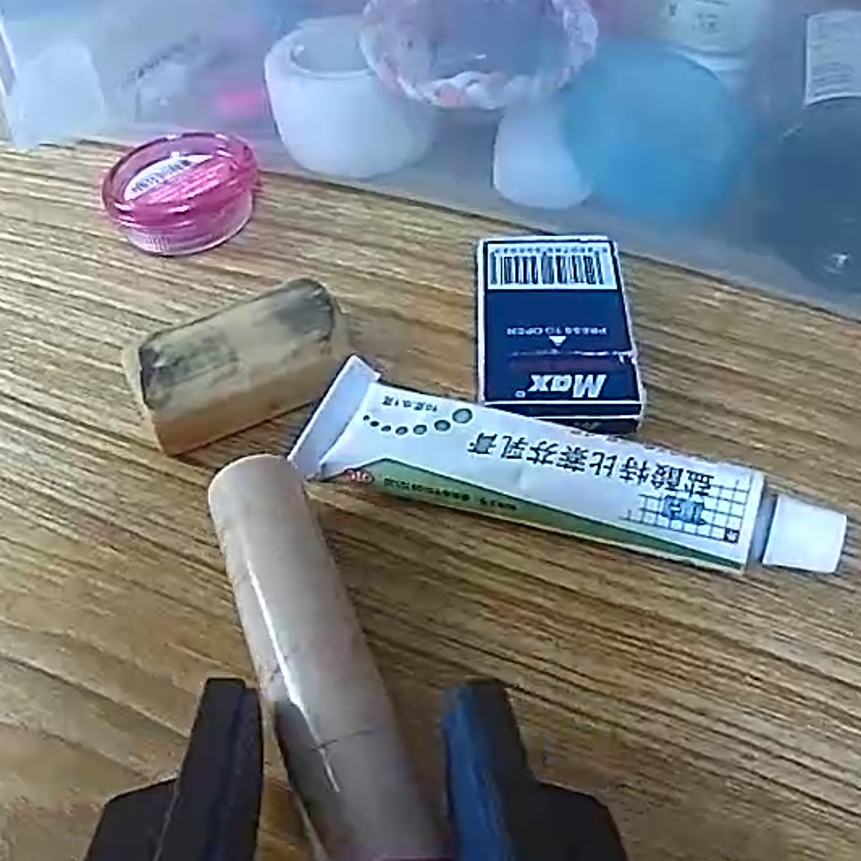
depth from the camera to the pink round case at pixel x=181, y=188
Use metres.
around 0.213 metres
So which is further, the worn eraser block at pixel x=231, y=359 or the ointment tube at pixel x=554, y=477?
the worn eraser block
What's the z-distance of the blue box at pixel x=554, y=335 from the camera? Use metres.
around 0.171 metres
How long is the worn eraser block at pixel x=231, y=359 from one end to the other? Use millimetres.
around 38 millimetres
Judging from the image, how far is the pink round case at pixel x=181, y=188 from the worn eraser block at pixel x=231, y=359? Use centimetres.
around 6.2 centimetres
